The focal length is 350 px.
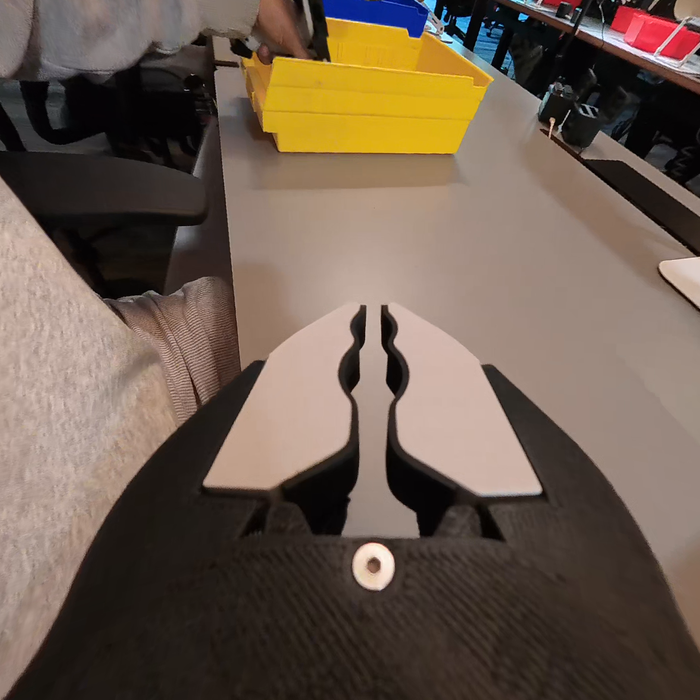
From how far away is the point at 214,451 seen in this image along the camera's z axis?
0.07 meters

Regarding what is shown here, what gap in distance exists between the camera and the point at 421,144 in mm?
467

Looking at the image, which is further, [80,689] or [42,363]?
[42,363]

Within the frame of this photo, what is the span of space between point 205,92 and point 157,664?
3.788 ft

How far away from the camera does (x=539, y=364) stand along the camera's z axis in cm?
28.6

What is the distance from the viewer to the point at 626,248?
41.3 cm

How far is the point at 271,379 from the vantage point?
0.304ft

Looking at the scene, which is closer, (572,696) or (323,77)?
(572,696)

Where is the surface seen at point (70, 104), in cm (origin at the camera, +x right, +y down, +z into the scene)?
(-72.9, -64.9, 92.1)

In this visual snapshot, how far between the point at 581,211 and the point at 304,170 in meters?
0.39

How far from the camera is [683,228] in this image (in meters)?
0.47

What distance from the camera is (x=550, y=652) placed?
1.73 inches

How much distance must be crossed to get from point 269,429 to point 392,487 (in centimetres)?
3.1

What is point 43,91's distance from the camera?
30.92 inches

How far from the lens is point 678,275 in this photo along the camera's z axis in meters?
0.39

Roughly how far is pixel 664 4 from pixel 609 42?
1.00 metres

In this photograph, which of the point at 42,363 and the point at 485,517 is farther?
the point at 42,363

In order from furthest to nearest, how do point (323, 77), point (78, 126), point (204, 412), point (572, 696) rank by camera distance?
point (78, 126)
point (323, 77)
point (204, 412)
point (572, 696)

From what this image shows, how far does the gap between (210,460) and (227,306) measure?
1.084 ft

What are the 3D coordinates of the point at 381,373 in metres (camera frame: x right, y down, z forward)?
(0.025, 0.016, 0.263)

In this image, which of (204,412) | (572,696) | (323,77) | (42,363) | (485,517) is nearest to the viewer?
(572,696)

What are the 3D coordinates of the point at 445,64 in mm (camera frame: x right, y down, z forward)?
(144, -434, 485)

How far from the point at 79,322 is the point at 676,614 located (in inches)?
11.38
